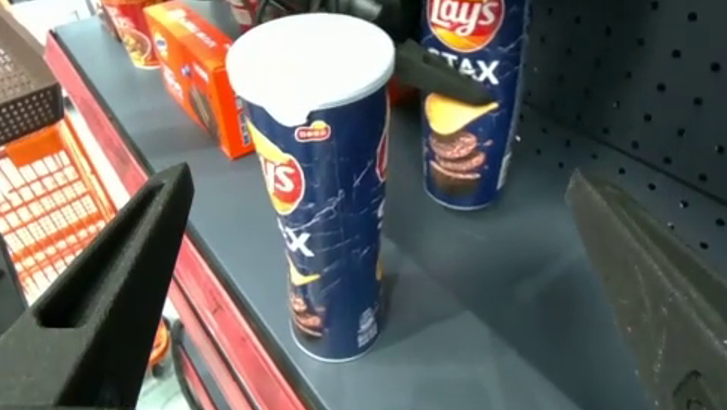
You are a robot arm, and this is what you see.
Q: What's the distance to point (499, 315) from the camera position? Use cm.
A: Approximately 35.4 centimetres.
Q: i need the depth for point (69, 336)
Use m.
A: Depth: 0.071 metres.
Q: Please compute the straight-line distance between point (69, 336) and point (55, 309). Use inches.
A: 0.3 inches
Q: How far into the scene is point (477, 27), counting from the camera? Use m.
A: Looks like 0.299 metres.
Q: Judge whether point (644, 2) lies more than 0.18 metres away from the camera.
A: yes
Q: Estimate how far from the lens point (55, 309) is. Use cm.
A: 7.6 centimetres from the camera.
